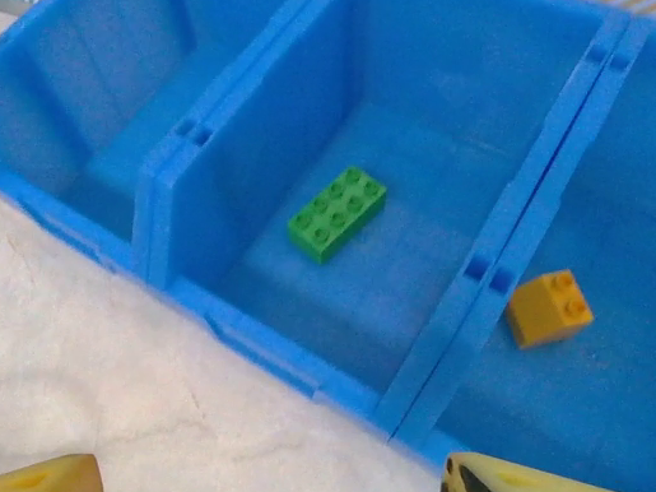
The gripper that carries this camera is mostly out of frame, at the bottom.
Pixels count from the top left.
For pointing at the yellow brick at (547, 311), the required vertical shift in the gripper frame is down.
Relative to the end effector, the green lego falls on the right.
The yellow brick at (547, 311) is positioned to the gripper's right.
